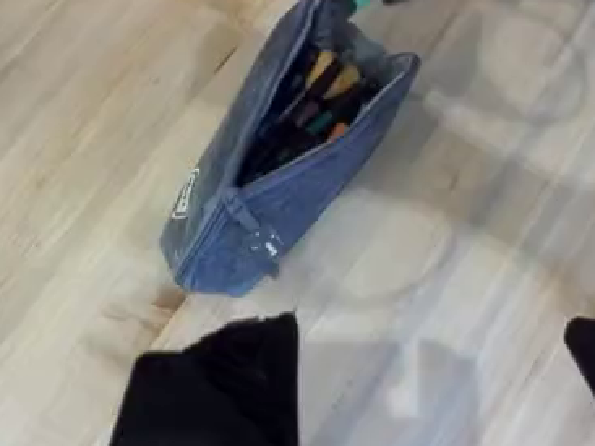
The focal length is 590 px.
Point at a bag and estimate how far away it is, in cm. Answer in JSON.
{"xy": [242, 219], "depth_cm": 36.7}
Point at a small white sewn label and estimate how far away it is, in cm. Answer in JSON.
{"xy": [180, 213], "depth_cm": 41.4}
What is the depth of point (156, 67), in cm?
47.9
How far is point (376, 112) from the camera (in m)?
0.39
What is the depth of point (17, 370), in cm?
43.2
